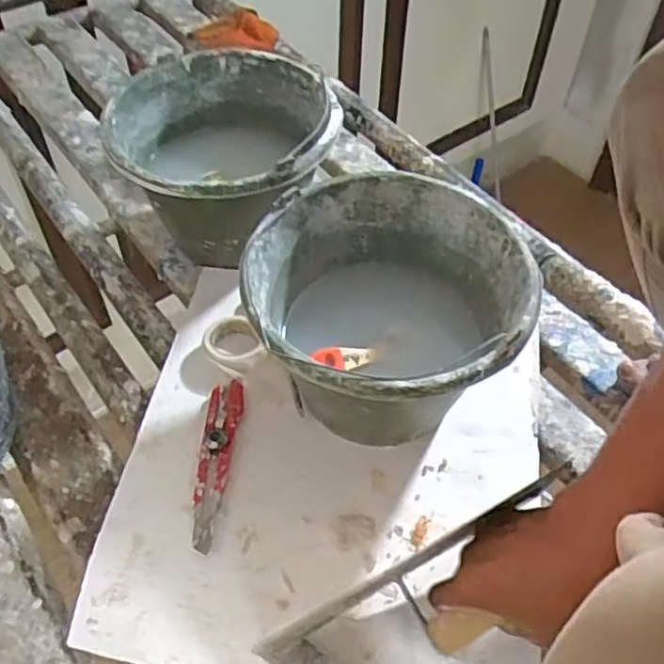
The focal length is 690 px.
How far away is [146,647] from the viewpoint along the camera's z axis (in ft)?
1.78

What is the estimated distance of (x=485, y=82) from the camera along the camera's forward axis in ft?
8.35

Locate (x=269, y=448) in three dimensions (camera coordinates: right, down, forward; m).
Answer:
(-0.059, 0.110, 0.651)

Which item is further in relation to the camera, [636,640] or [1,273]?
[1,273]

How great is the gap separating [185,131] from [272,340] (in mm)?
395

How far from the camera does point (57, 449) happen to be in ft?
2.22

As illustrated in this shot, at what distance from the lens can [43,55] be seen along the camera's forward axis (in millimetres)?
1051

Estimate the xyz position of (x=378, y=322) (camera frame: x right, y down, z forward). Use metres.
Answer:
(0.051, -0.011, 0.748)

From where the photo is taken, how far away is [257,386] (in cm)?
69.2

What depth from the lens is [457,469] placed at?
25.46 inches

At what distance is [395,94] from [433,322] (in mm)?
2015

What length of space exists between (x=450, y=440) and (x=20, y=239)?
561 mm

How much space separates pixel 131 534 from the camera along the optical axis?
59.7cm

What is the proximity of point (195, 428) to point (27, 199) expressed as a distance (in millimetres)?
420

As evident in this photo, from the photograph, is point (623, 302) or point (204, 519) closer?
point (204, 519)

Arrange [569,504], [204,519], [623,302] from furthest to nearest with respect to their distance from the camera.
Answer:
[623,302], [204,519], [569,504]

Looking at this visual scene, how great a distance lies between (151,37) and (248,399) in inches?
26.92

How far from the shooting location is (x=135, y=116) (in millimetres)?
755

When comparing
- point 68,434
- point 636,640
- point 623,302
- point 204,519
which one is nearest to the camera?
point 636,640

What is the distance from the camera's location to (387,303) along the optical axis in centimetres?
73.5

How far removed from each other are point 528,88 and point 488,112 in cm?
19.5

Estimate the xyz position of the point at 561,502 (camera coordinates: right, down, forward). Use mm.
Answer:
(153, 114, 457)

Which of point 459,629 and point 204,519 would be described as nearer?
point 459,629
